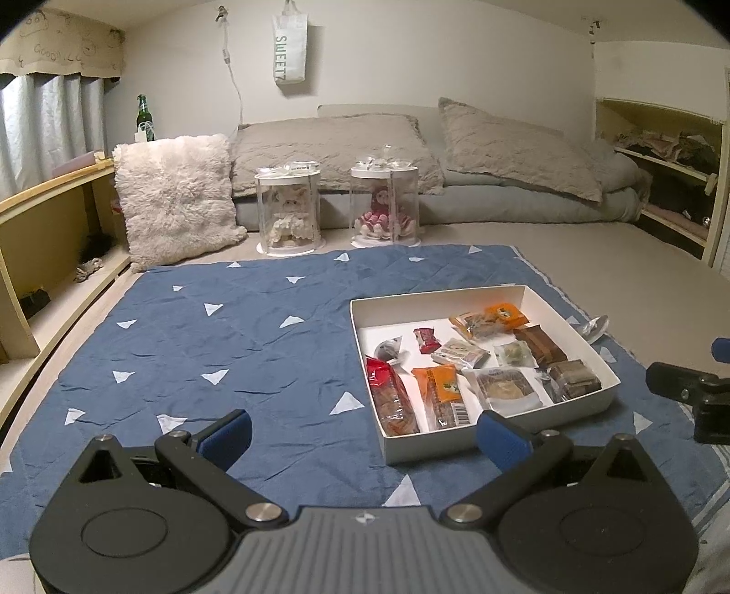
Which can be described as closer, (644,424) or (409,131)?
(644,424)

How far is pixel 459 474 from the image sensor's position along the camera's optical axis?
1.050ft

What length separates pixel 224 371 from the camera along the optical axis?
0.47 meters

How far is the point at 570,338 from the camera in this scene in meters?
0.46

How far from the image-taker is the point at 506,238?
1002 mm

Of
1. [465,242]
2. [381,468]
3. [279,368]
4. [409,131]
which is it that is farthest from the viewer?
[409,131]

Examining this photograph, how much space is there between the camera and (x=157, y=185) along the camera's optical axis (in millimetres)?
720

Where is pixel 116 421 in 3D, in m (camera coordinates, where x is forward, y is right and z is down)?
(0.345, -0.324, 0.115)

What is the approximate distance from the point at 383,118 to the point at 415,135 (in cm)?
15.1

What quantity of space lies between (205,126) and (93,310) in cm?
97.2

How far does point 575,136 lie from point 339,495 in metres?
1.93

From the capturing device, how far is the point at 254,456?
1.136ft

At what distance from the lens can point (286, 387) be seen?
0.45 m

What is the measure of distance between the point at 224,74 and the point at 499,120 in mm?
1177

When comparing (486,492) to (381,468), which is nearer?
(486,492)

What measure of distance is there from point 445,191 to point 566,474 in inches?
45.75

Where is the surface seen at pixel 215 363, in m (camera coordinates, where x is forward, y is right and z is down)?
(0.481, -0.227, 0.047)

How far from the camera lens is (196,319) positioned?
581mm

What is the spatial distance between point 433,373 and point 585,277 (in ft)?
2.07

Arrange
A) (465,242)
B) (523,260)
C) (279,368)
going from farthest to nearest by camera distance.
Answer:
1. (465,242)
2. (523,260)
3. (279,368)

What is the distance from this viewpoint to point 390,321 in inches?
22.42

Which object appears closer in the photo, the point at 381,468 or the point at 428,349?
the point at 381,468

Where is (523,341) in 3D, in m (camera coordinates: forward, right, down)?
(0.487, 0.244, 0.014)
